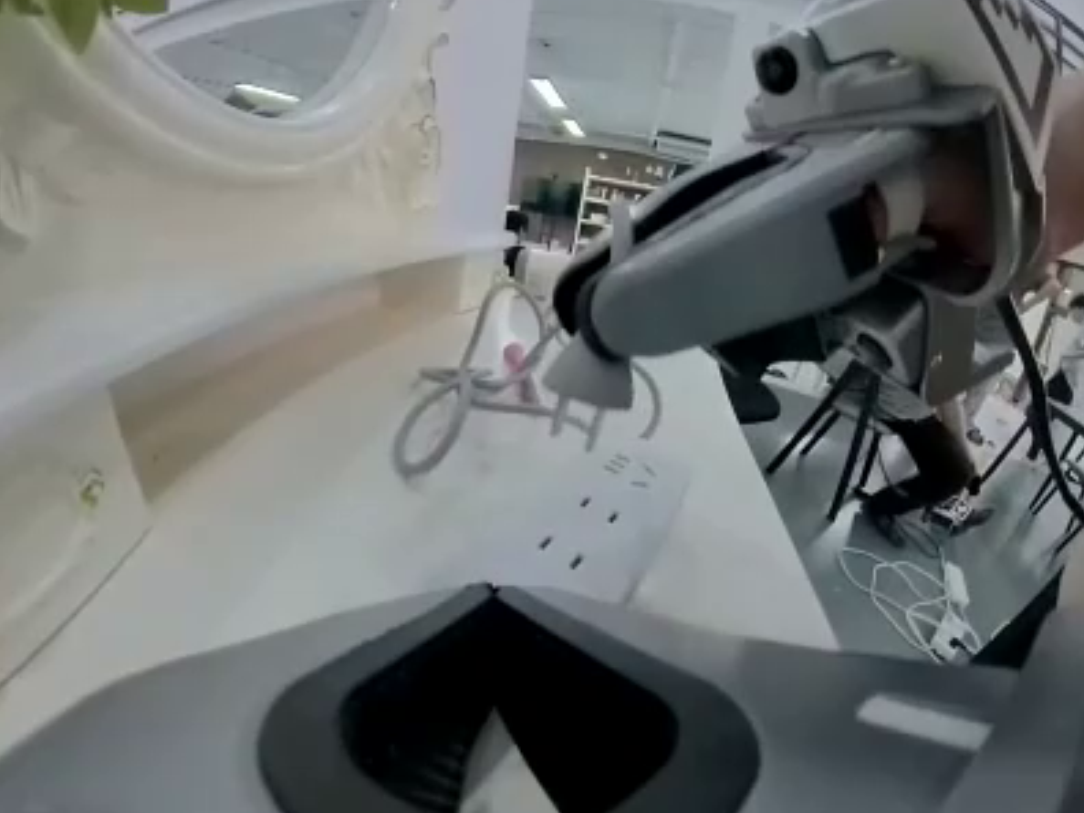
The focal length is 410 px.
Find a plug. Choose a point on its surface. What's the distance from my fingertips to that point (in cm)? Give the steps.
Where the fingertips would meet: pixel (521, 577), depth ≈ 11.0 cm
Plug: pixel (595, 379), depth ≈ 11.5 cm
Ahead = object depth − fingertip depth = 11.5 − 11.0 = 0.5 cm
Right of the fingertips ≈ 2.1 cm
Down from the fingertips ≈ -5.6 cm
Distance = √(ahead² + right² + down²) = √(0.5² + 2.1² + (-5.6)²) = 6.0 cm
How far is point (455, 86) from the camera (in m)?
0.541
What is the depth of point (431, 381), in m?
0.316
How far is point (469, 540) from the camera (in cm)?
17.4
